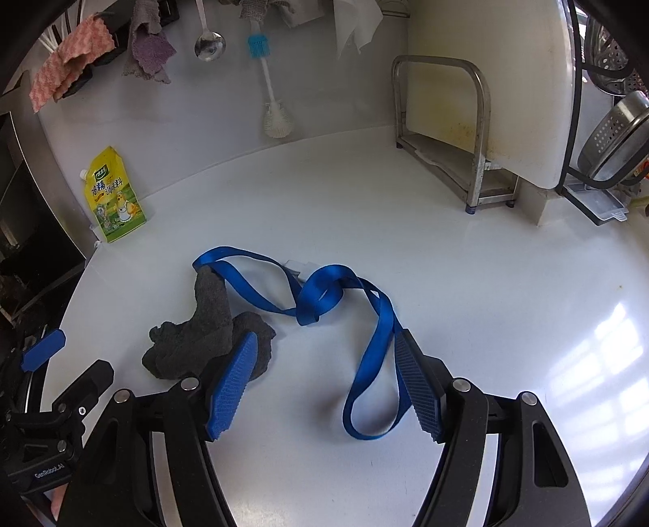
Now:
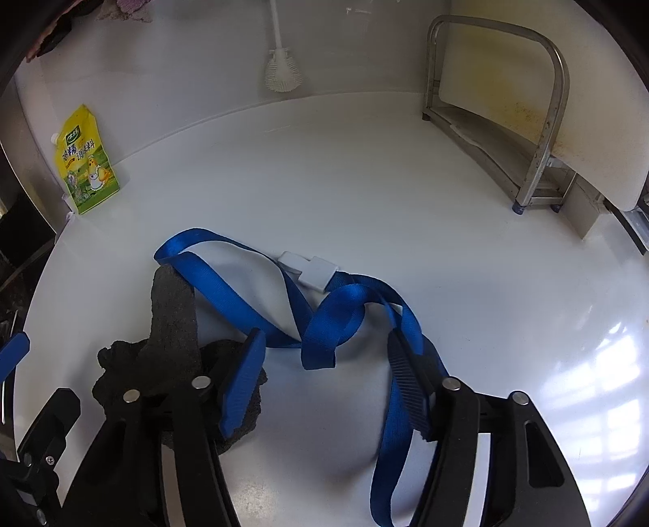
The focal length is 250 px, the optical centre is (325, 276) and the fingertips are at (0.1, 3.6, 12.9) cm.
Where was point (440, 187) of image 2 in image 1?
[404, 203]
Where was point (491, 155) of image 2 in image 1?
[446, 170]
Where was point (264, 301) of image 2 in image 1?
[272, 291]
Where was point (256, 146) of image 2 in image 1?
[261, 184]
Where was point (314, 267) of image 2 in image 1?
[307, 269]
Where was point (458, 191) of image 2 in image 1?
[419, 203]
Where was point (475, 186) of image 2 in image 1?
[435, 197]
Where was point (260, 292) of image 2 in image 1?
[269, 285]
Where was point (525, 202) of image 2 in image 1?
[474, 202]
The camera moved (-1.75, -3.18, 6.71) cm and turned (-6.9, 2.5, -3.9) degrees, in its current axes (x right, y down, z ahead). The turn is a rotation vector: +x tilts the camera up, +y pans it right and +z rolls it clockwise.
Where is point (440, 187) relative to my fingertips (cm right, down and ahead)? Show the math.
Match in image 1: (404, 203)
Lens distortion: too large to triangulate
Depth by eye ≈ 19.6 cm
Right of the camera ≈ 10.2 cm
Down from the camera ≈ -7.9 cm
Offset = (right, down, depth) − fingertips = (10.2, -7.9, 19.6) − (0.1, 3.6, 12.9) = (10.1, -11.5, 6.7) cm
Would closing now pinch that exact spot? no
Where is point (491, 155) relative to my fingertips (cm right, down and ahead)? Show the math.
Match in image 1: (446, 170)
Lens distortion: too large to triangulate
Depth by eye ≈ 19.0 cm
Right of the camera ≈ 16.9 cm
Down from the camera ≈ -12.3 cm
Offset = (right, down, depth) − fingertips = (16.9, -12.3, 19.0) − (0.1, 3.6, 12.9) = (16.8, -15.9, 6.1) cm
Would closing now pinch that exact spot? no
